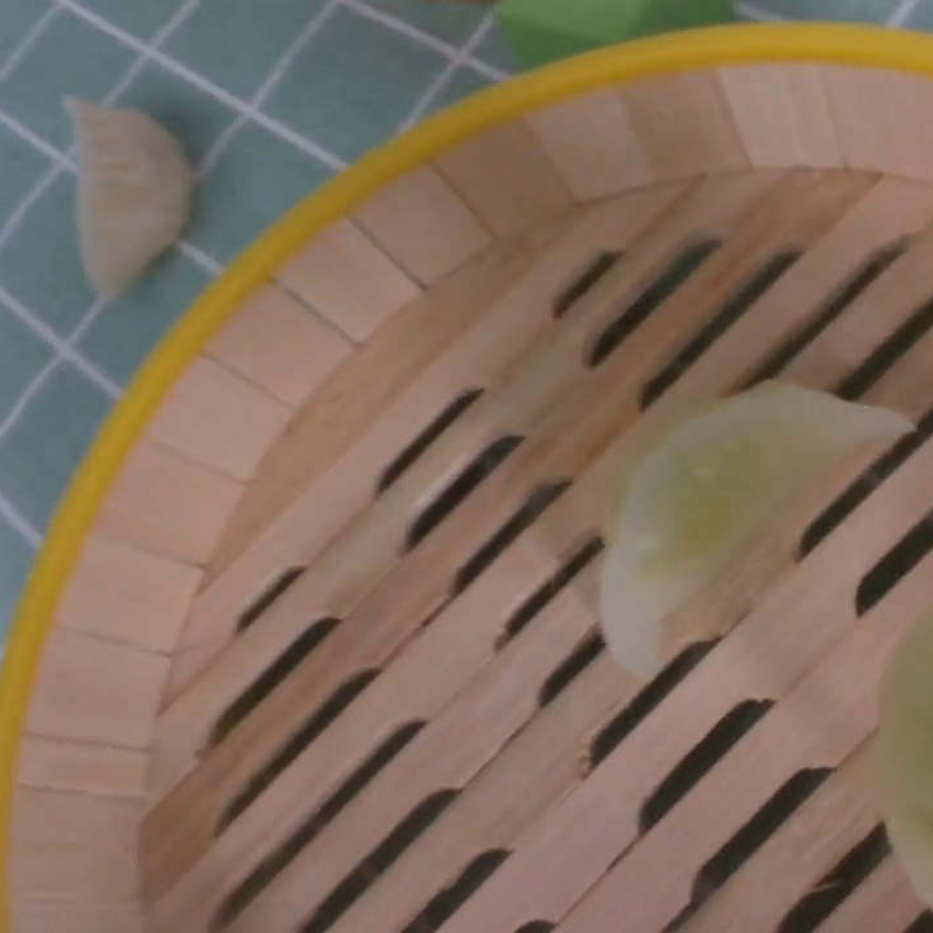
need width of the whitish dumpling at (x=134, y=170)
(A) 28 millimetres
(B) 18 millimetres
A
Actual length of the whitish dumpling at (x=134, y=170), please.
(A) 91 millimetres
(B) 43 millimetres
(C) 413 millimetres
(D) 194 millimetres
B
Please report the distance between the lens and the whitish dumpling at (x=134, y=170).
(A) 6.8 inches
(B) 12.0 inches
B
